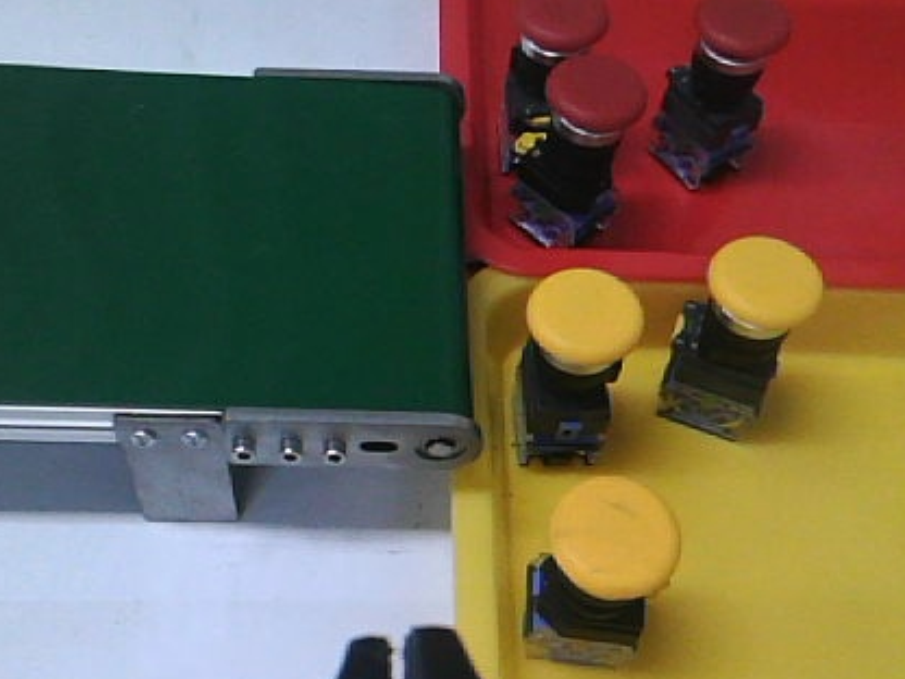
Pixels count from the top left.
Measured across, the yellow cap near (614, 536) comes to 3.6 centimeters.
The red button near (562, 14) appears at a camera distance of 41.8 centimeters.
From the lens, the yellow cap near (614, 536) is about 30.3 centimeters away.
